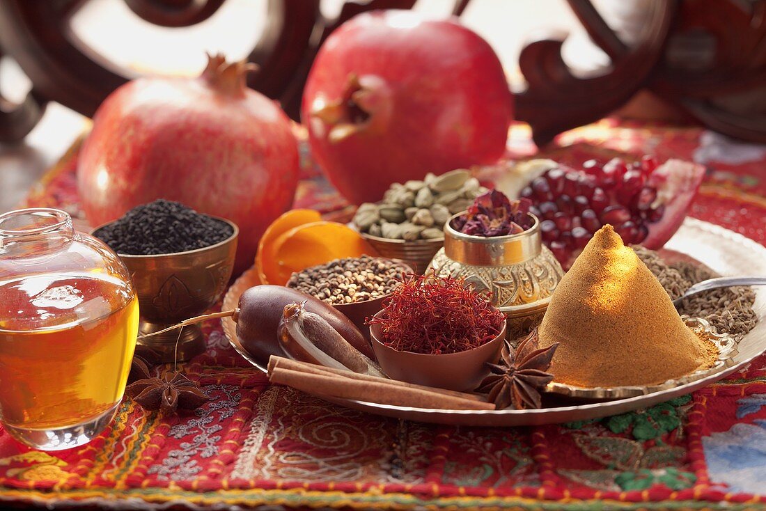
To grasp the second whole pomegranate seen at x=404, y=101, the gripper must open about 10.2 centimeters.
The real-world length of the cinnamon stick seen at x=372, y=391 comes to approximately 7.6 centimeters.
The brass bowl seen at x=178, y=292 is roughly 5.6 centimeters across.
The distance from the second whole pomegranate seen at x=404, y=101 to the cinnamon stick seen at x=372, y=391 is 23.6 centimeters.
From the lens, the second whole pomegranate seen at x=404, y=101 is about 62.8 centimeters away.
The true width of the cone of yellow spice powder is 5.3 centimeters.
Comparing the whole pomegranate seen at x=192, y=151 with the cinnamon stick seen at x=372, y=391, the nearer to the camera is the cinnamon stick.
